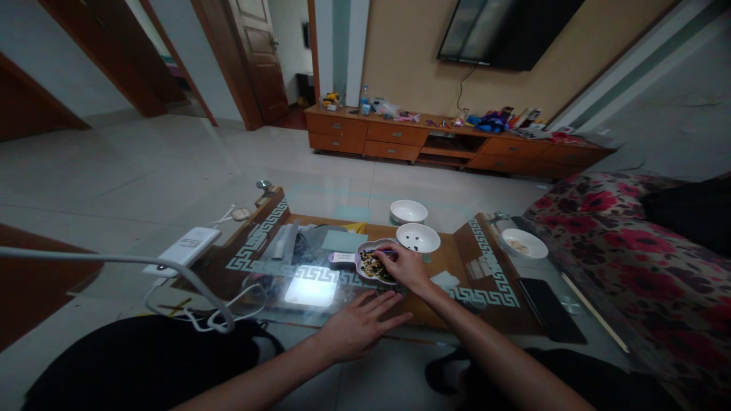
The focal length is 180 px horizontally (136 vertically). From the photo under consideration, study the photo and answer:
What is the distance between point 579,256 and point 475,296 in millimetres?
935

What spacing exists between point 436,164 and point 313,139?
123.9 cm

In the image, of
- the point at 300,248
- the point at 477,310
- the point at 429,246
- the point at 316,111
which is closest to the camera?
the point at 429,246

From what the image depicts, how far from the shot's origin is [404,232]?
522 mm

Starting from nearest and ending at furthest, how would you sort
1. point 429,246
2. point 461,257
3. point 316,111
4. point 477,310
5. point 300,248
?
point 429,246 → point 477,310 → point 300,248 → point 461,257 → point 316,111

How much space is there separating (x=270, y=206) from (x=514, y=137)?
6.511 feet

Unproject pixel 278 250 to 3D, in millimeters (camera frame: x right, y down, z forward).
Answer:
(-371, 260, 787)

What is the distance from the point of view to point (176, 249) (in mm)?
415

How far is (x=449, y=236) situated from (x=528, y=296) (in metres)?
0.579

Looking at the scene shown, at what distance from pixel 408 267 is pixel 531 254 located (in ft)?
1.389

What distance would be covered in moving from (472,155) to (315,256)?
1903mm

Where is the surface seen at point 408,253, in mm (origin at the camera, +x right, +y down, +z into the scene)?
(96, 131, 372)

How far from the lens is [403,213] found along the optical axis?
60.0 cm

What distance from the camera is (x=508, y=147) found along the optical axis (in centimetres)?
157.6

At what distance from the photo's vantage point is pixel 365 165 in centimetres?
193.5

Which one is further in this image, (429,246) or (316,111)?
(316,111)

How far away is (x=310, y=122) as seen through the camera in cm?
155.5

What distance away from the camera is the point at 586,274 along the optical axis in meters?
0.853

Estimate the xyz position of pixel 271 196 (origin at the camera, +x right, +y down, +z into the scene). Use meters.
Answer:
(-0.376, -0.052, 0.735)

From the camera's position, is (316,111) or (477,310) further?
(316,111)

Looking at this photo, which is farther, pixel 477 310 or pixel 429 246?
pixel 477 310

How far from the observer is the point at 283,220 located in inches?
37.11

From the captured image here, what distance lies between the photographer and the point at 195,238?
440 millimetres
